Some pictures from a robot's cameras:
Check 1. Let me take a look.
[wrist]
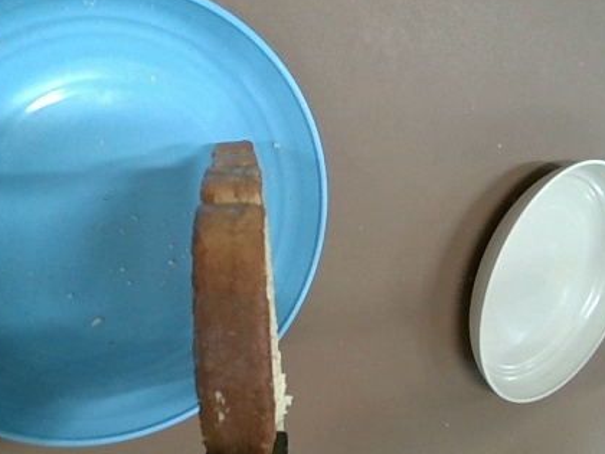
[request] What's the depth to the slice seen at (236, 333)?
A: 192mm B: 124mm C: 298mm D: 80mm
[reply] B
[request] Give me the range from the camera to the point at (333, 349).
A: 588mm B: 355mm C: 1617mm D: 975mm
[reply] B
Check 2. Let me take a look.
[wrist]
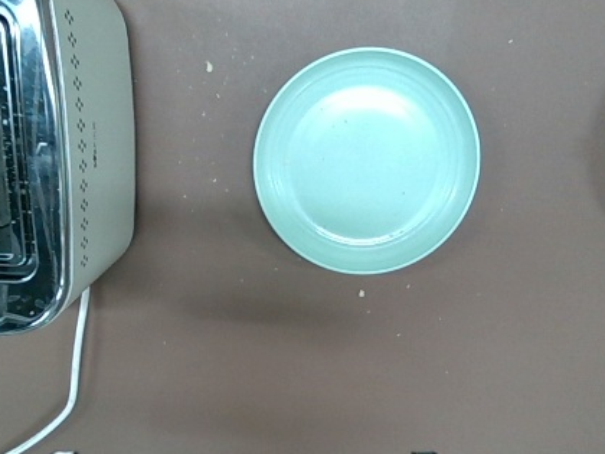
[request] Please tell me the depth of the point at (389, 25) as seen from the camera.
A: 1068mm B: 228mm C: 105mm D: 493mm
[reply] D
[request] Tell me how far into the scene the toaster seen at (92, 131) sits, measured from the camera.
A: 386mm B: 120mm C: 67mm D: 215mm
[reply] A
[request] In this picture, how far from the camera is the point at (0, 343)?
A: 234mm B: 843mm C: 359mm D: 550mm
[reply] D
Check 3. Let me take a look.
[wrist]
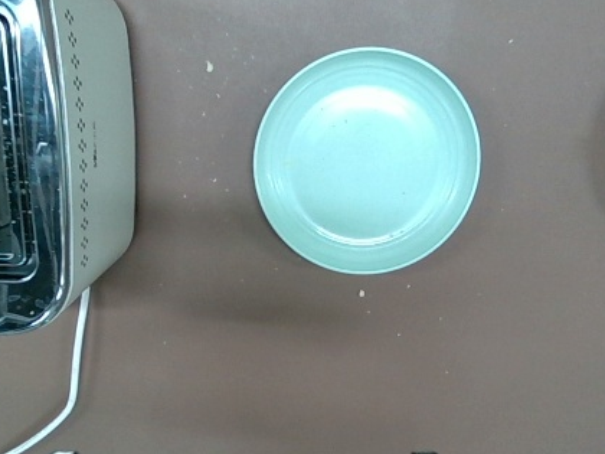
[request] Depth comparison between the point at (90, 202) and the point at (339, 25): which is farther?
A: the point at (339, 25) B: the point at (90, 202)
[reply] A
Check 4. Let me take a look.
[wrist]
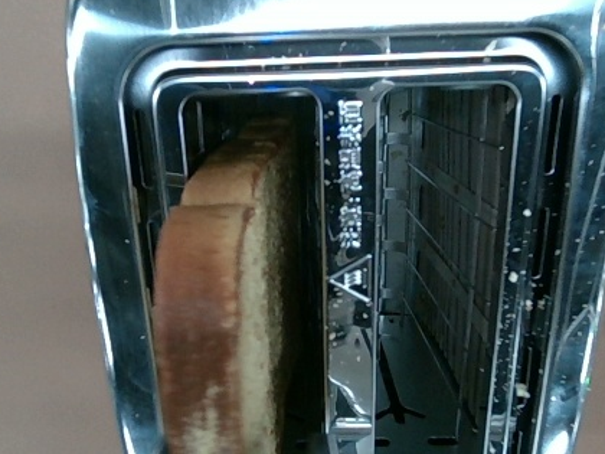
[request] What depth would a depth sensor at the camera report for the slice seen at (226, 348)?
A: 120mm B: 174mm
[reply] A
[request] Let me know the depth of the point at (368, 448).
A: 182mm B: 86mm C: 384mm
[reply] A
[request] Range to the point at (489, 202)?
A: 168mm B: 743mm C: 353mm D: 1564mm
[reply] A
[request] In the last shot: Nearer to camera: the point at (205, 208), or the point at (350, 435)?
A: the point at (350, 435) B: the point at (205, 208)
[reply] B
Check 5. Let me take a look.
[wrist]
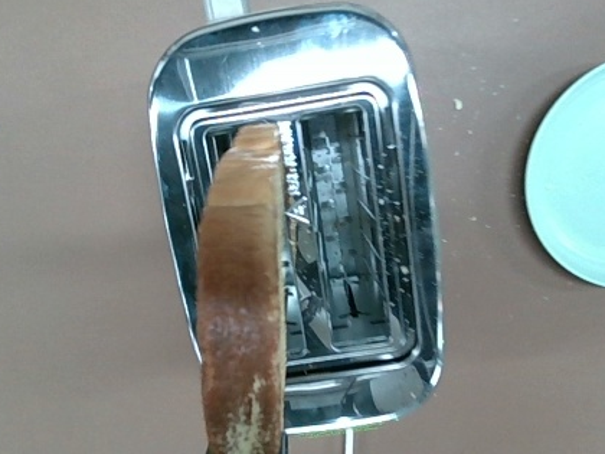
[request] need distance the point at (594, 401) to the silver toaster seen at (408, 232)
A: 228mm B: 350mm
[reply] B
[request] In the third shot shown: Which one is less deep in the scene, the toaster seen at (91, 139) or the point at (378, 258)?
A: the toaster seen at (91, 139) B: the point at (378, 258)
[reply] A
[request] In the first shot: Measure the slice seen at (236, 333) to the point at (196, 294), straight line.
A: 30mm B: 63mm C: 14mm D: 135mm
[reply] C
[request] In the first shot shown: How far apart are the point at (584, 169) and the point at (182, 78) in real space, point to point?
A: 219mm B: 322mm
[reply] B
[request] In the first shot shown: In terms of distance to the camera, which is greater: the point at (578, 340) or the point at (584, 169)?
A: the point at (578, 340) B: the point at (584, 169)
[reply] A
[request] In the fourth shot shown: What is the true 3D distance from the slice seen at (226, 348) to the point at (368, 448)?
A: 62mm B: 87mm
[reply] B
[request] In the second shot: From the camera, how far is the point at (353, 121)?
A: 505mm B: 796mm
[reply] A
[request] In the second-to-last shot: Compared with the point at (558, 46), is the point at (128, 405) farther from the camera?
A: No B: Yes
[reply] B
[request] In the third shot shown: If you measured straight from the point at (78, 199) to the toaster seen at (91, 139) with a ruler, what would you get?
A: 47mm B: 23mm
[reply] A
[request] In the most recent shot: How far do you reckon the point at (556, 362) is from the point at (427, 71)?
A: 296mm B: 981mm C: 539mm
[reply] A
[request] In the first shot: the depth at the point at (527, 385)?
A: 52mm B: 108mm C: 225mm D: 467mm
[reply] D
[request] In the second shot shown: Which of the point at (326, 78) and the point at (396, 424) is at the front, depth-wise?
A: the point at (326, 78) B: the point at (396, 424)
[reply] A
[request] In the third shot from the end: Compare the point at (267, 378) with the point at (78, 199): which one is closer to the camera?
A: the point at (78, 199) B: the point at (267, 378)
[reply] A
